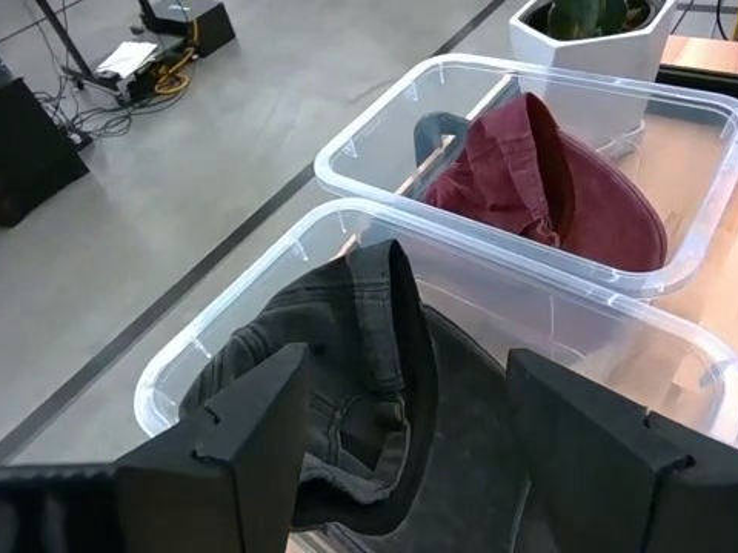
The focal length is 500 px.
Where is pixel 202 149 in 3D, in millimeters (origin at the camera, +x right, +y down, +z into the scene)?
(-800, -607, 2386)

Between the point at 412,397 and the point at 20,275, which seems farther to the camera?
the point at 20,275

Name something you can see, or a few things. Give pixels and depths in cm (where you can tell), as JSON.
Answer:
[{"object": "dark grey hat", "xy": [365, 354], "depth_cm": 32.3}, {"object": "clear bin", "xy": [180, 383]}, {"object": "maroon hat", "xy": [548, 169], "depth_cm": 37.0}]

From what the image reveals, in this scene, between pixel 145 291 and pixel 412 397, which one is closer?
pixel 412 397

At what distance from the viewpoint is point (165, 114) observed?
267.5 cm

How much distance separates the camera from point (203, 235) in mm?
1978

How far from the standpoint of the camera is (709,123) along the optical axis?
33.8 cm

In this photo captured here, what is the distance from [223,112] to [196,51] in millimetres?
700

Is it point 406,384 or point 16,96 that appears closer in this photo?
point 406,384

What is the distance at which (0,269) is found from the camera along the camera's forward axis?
2045 millimetres

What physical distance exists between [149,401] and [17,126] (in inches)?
95.45

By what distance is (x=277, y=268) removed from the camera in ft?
1.041

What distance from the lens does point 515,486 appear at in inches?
11.80

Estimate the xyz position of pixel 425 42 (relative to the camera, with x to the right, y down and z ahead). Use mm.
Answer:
(305, -1279, 2719)

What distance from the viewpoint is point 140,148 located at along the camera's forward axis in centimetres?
248.9

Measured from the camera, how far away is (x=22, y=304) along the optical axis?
1885mm

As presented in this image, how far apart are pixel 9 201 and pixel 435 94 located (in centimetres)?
239.1

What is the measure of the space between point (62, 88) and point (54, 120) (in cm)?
47.4
